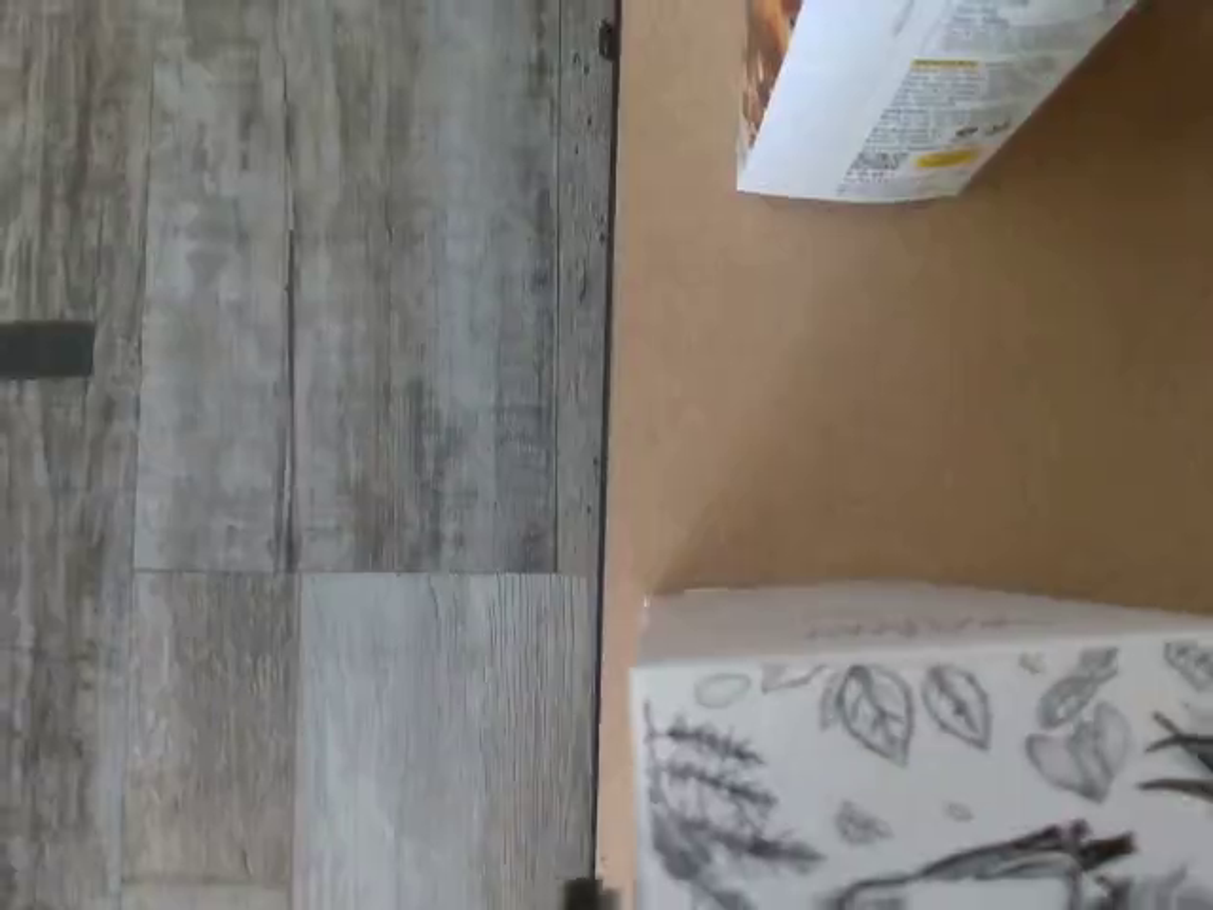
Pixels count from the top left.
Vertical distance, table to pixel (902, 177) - 0.9 in
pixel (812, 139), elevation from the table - 1.7 in
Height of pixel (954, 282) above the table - 0.0 in
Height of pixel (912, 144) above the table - 1.8 in
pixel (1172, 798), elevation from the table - 6.9 in
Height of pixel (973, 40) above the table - 3.8 in
